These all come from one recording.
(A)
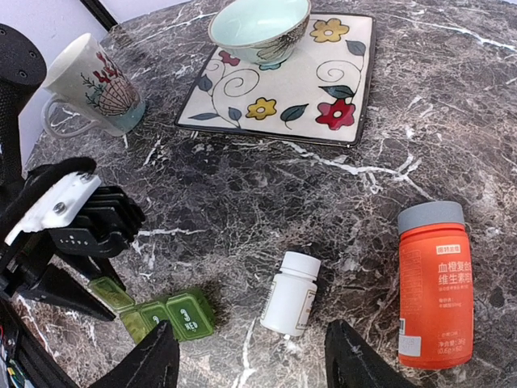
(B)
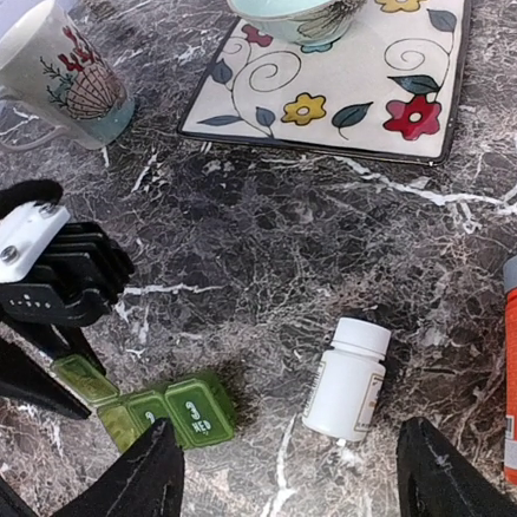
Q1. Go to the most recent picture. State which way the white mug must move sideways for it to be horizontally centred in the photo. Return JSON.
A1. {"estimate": "right"}

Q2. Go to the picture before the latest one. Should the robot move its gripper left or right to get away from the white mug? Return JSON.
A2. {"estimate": "right"}

